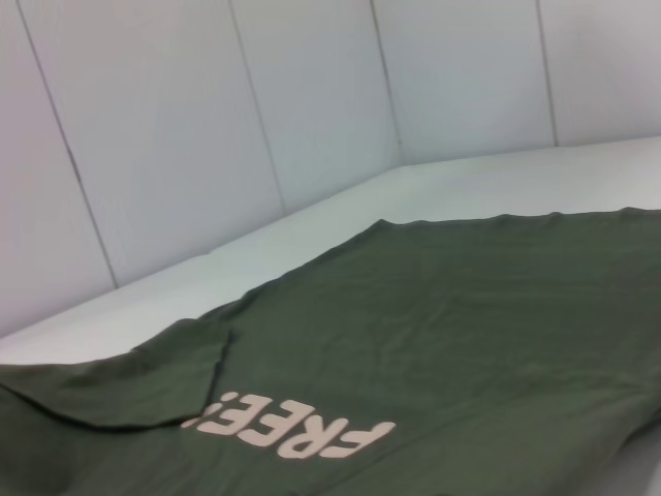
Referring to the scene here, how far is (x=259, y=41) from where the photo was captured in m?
1.20

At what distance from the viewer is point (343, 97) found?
136.4cm

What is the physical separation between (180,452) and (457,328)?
0.24 m

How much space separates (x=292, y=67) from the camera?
1260mm

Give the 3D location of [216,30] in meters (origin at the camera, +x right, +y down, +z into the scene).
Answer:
(-0.215, -0.394, 1.128)

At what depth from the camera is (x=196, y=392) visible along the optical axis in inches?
21.39

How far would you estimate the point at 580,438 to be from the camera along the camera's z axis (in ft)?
1.14

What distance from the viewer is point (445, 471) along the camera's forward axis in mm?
352

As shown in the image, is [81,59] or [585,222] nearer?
[585,222]

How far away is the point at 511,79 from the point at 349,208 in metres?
0.41

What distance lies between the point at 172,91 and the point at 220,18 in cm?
17.4

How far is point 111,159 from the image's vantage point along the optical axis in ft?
3.29

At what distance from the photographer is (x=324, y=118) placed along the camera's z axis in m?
1.33

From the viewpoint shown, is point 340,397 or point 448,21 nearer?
point 340,397

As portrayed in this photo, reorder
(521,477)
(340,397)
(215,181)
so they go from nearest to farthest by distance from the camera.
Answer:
1. (521,477)
2. (340,397)
3. (215,181)

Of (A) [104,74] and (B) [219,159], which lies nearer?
(A) [104,74]

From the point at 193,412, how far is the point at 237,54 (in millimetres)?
824

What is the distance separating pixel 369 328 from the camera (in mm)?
585

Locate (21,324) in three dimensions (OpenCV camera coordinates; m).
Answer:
(-0.461, 0.109, 0.923)

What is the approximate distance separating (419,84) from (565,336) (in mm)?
1004

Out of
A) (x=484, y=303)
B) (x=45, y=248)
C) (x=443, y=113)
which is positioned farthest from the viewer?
(x=443, y=113)

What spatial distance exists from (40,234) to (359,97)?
74.5 cm

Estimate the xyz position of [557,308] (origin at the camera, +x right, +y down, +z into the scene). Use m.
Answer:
(0.183, 0.048, 0.522)
